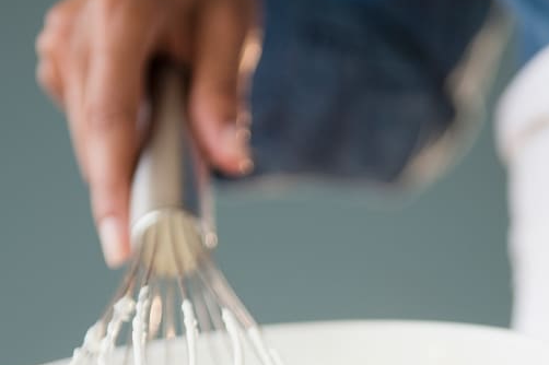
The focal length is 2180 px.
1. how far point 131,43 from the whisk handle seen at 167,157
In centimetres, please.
~8.0 cm
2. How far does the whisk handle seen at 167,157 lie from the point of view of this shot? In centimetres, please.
The whisk handle seen at 167,157 sits about 80.3 cm away.
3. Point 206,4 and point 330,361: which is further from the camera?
Point 206,4, it's more distant.
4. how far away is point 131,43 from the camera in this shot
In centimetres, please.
Close to 85.9 cm.
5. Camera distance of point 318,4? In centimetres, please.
Estimated at 102.4 cm.
